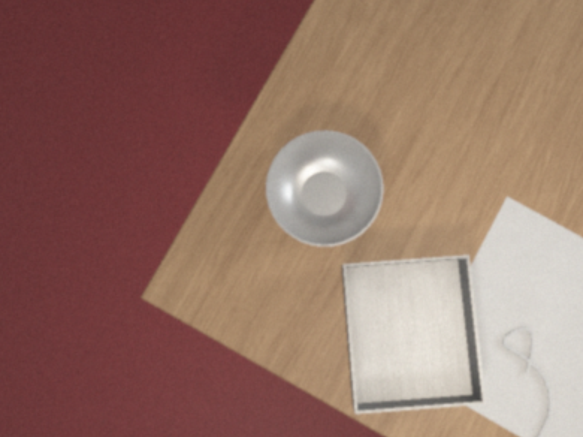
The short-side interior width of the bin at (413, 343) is 18.9 cm.
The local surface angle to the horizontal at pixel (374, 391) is 0 deg.
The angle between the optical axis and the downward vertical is 7 deg.
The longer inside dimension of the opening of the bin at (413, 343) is 21.5 cm.
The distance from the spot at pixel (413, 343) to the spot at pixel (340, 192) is 27.4 cm.
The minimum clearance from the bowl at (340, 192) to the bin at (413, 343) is 3.1 cm.
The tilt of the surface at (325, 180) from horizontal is 0 deg.
